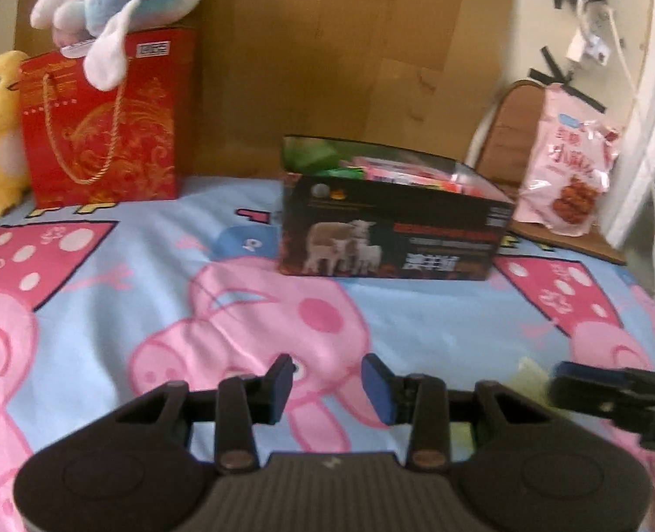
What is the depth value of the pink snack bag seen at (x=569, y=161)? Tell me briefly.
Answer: From the lens, the pink snack bag seen at (x=569, y=161) is about 36.2 centimetres away.
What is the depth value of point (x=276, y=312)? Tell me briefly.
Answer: From the lens, point (x=276, y=312) is about 21.5 centimetres away.
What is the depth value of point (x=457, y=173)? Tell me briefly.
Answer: From the lens, point (x=457, y=173) is about 33.8 centimetres away.
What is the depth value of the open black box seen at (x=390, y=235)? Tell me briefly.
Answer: From the lens, the open black box seen at (x=390, y=235) is about 23.9 centimetres away.
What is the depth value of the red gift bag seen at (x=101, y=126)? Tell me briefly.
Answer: From the lens, the red gift bag seen at (x=101, y=126) is about 25.3 centimetres away.
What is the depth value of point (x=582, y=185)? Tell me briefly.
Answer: From the lens, point (x=582, y=185) is about 37.6 centimetres away.
